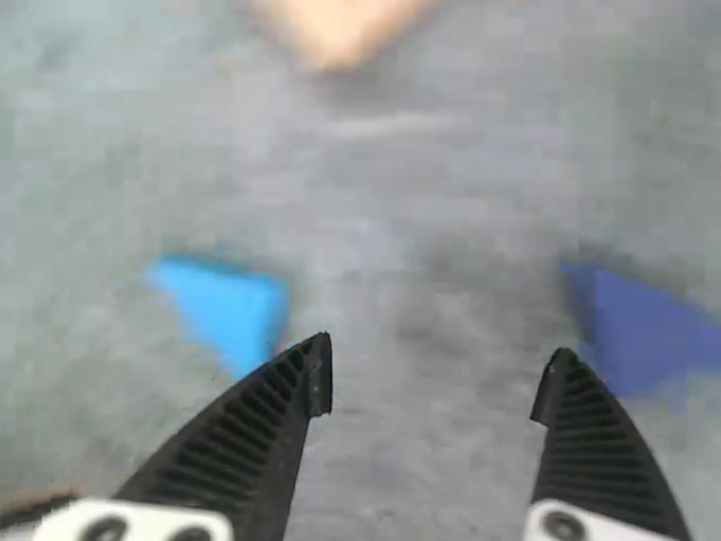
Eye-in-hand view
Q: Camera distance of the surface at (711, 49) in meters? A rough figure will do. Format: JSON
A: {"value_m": 0.13}
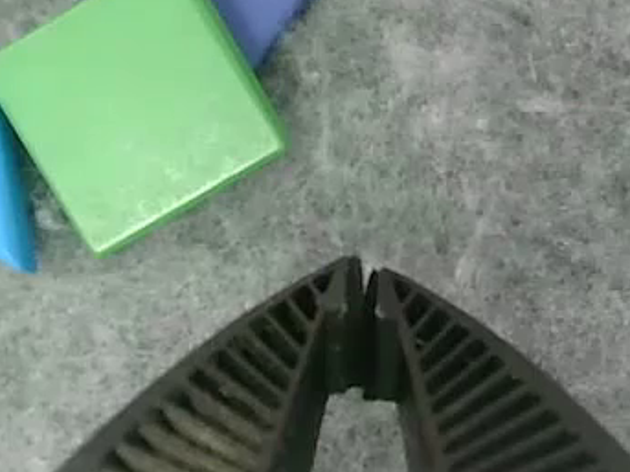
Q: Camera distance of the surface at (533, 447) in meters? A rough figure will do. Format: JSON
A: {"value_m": 0.09}
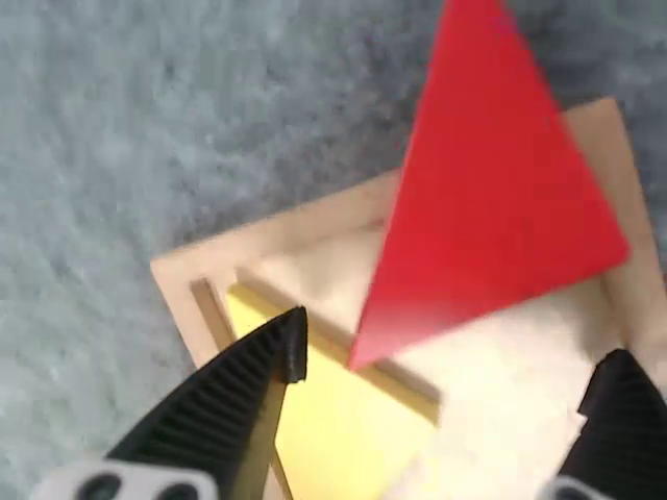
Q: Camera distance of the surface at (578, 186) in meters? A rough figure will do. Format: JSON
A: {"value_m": 0.09}
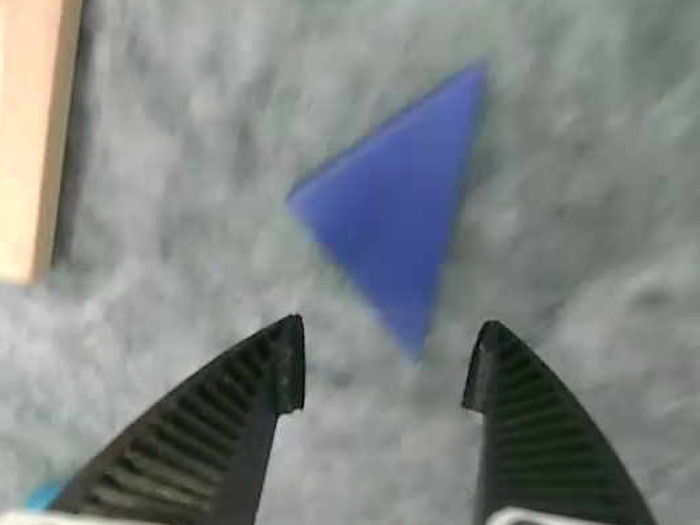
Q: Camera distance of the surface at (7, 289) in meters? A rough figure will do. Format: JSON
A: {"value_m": 0.14}
